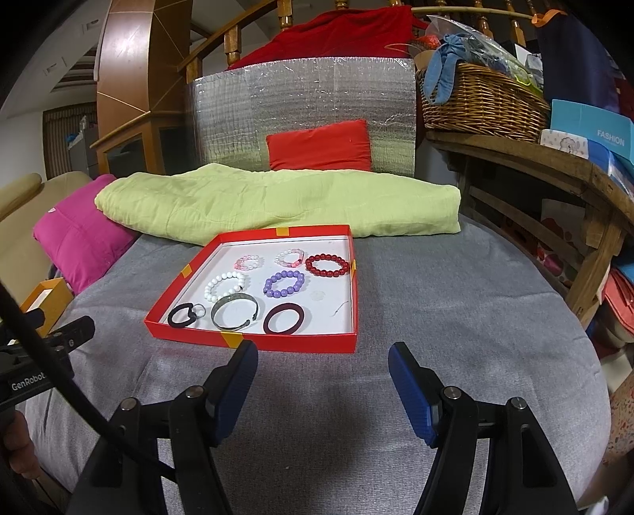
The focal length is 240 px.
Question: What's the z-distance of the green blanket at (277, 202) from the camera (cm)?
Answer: approx. 47 centimetres

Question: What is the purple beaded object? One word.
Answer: Bracelet

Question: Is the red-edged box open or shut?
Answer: The red-edged box is open.

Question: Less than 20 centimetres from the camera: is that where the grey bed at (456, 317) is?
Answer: no

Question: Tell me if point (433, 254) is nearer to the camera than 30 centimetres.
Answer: no

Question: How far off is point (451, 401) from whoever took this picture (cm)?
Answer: approx. 7 centimetres

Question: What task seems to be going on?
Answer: Sorting or picking up bracelets

